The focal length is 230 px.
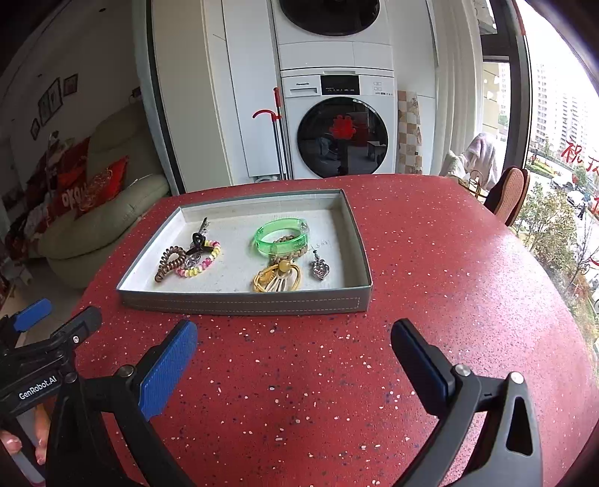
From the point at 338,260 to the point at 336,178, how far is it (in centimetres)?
28.4

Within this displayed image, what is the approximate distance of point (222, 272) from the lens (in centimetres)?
27.7

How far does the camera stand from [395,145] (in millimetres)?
1100

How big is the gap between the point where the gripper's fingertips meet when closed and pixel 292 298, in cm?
7.3

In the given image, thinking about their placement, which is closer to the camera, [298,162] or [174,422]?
[174,422]

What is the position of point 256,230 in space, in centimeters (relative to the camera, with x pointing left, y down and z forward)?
(5.5, -3.9, 34.4)

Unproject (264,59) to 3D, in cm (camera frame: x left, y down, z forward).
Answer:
(15.0, -101.9, 86.2)

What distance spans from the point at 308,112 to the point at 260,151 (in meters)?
0.362

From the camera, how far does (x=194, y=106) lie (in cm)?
78.0

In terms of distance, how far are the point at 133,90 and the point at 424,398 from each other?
2.399 metres

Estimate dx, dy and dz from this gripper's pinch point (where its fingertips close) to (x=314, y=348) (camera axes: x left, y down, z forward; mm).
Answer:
(-18, 46, 62)

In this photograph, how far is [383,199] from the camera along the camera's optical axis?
0.393 metres

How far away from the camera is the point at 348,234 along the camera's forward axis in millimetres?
303

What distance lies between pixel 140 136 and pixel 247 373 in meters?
1.576

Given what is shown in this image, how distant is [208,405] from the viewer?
154mm

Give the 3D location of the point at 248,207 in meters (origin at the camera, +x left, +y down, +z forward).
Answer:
(0.075, -0.082, 0.378)

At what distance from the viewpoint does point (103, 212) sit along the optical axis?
30.85 inches

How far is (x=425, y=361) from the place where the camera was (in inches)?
2.81

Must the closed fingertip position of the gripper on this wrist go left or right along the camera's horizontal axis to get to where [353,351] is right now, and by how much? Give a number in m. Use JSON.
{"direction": "right", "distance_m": 0.052}

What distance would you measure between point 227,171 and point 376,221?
850mm

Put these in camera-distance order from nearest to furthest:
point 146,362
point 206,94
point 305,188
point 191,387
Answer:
point 146,362, point 191,387, point 305,188, point 206,94

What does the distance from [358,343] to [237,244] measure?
21.1cm

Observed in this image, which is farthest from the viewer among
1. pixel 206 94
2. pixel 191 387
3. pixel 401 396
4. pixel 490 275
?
pixel 206 94

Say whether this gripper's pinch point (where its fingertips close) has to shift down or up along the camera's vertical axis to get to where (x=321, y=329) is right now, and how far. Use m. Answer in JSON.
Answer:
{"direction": "down", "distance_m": 0.032}

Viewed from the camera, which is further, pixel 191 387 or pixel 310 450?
pixel 191 387

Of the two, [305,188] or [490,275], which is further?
[305,188]

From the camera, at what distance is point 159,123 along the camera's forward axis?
0.826 metres
